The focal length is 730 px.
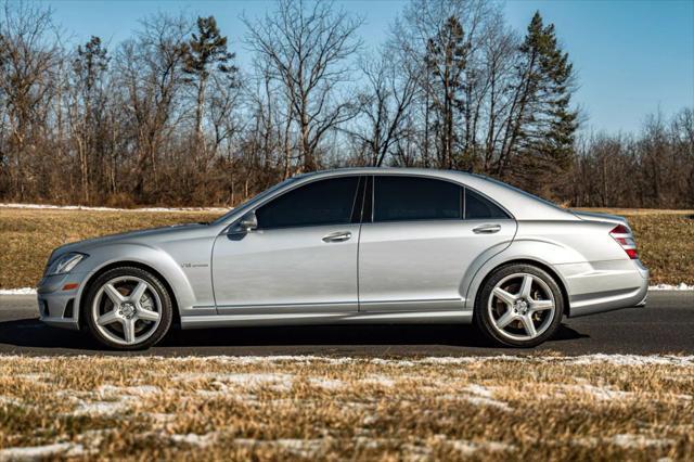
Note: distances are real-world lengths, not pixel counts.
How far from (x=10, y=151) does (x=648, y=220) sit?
92.4 ft

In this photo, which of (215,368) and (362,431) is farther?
(215,368)

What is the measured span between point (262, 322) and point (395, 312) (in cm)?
118

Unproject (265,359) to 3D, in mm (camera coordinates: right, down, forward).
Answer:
(-662, 1039, 5910)

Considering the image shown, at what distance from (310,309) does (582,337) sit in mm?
2835

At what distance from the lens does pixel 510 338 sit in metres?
6.57

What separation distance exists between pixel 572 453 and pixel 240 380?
2.22m

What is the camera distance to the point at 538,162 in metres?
40.0

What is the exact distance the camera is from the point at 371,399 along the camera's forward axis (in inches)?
160

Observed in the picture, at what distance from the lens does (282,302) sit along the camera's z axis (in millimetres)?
6449

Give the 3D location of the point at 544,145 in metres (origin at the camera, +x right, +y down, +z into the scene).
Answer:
(10.85, -4.67, 40.09)

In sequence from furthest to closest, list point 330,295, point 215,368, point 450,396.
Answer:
1. point 330,295
2. point 215,368
3. point 450,396

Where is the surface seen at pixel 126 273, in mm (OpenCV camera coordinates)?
(-1958, 380, 6488)

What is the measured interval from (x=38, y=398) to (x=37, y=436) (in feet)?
2.67

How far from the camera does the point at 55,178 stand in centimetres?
3447

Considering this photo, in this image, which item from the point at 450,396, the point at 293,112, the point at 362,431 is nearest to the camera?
the point at 362,431

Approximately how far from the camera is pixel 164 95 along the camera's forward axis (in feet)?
131

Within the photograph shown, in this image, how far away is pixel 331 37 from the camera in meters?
33.3

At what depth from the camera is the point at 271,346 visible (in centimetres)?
694

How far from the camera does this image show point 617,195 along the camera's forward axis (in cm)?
6612

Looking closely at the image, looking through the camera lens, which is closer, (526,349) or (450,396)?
(450,396)

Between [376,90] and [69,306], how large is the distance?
1099 inches

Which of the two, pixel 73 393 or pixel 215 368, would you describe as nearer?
pixel 73 393
